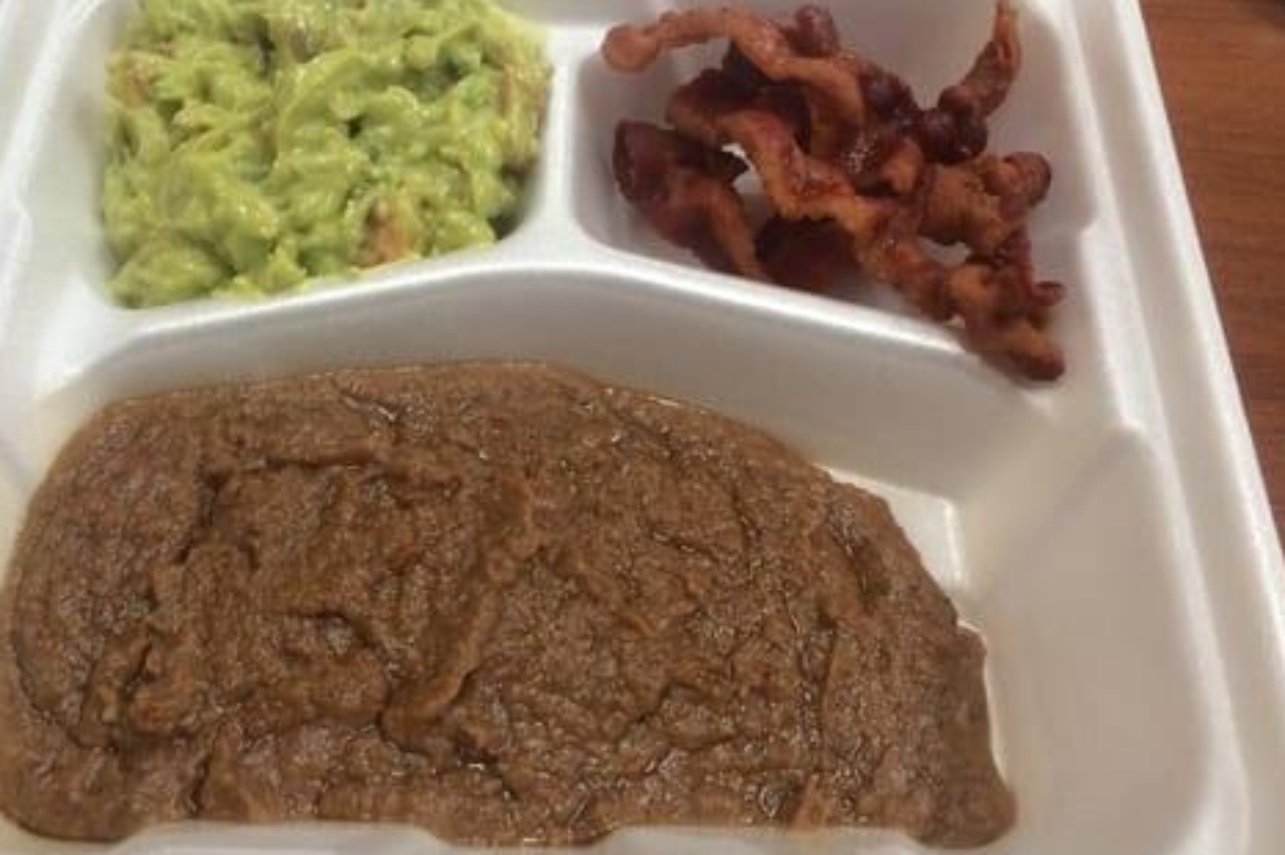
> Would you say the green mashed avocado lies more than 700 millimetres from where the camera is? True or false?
false
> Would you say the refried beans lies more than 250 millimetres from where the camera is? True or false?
true
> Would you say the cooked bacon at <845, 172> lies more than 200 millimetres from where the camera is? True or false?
true
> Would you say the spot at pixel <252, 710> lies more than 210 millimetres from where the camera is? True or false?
true
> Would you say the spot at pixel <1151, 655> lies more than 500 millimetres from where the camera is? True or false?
false
